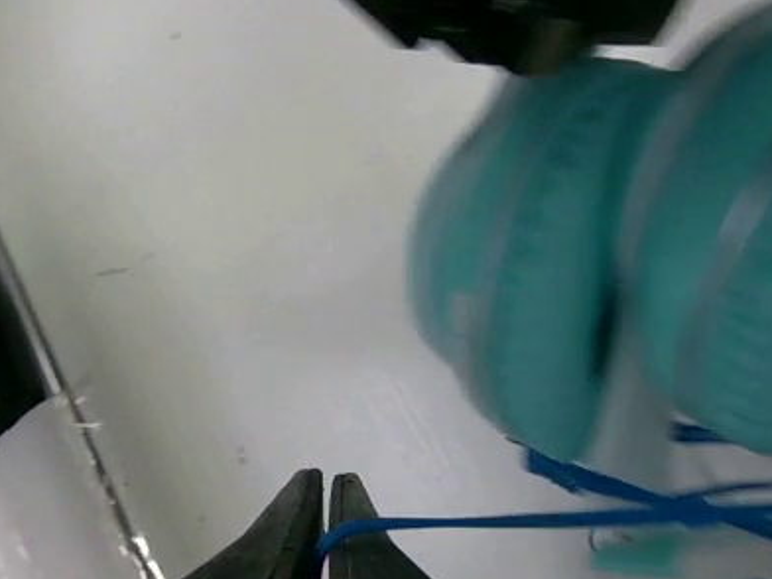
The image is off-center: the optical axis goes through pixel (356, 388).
where is the headphones relative to the camera? answer as x, y, z in metres, using x right, y down, z forward. (0.058, -0.026, 0.110)
